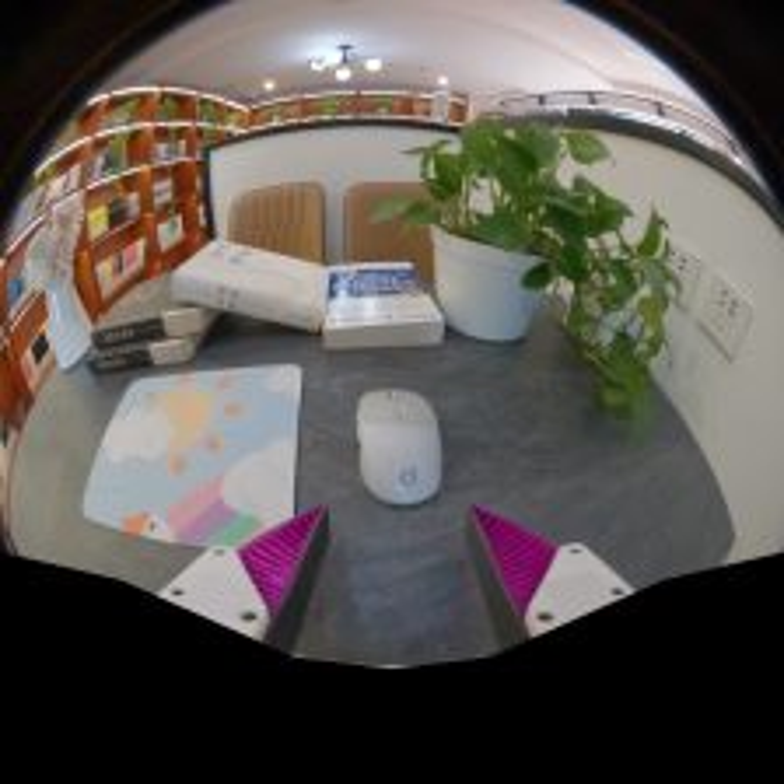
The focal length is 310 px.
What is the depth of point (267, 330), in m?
0.378
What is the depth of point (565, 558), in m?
0.086
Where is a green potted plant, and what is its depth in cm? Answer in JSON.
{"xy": [488, 285], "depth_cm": 31.7}
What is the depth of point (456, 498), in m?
0.218
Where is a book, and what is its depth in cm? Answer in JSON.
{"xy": [225, 274], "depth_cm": 32.0}
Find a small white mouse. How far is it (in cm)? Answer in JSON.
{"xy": [397, 435], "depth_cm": 21.5}
